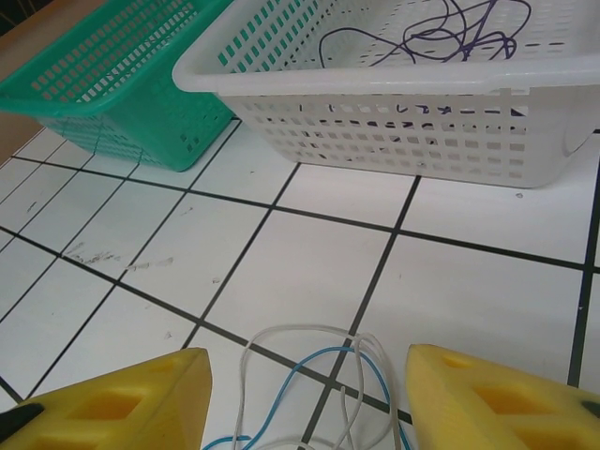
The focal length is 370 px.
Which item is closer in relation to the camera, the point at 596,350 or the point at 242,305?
the point at 596,350

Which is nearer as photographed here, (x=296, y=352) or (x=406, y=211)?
(x=296, y=352)

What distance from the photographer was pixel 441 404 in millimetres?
72

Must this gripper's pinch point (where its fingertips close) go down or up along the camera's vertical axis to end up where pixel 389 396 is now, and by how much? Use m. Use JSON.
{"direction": "down", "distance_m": 0.047}

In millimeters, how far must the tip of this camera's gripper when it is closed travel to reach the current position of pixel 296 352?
122

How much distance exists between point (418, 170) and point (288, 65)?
0.156m

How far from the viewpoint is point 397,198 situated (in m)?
0.250

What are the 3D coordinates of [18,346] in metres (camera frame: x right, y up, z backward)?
(-0.226, -0.094, -0.295)

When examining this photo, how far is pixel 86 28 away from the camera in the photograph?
446 mm

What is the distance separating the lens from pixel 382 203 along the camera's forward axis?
0.252 meters

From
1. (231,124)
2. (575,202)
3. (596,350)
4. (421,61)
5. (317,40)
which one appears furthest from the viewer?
(231,124)

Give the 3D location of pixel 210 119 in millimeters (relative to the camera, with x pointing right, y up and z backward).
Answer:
(-86, 105, -354)

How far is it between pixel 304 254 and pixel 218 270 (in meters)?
0.065

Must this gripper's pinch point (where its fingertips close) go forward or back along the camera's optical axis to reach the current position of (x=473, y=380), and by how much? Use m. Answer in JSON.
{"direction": "back", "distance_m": 0.022}

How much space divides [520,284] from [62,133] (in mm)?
445

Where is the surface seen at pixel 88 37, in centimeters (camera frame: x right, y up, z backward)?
(-25.8, 23.5, -44.8)

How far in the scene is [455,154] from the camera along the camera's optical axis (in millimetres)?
206

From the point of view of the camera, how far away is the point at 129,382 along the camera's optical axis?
2.84 inches

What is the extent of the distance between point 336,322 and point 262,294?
0.179 feet

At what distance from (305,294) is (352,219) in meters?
0.061

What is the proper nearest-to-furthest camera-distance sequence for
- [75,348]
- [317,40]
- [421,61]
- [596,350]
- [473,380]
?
1. [473,380]
2. [596,350]
3. [75,348]
4. [421,61]
5. [317,40]

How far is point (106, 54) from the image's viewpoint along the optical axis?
1.526 ft

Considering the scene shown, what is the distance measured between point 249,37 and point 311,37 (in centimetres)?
8.2

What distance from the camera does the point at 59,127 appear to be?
371mm

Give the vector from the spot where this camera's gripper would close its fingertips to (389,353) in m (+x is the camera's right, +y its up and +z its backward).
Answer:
(0.044, -0.030, -0.098)

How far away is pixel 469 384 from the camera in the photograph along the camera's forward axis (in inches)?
2.71

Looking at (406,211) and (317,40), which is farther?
(317,40)
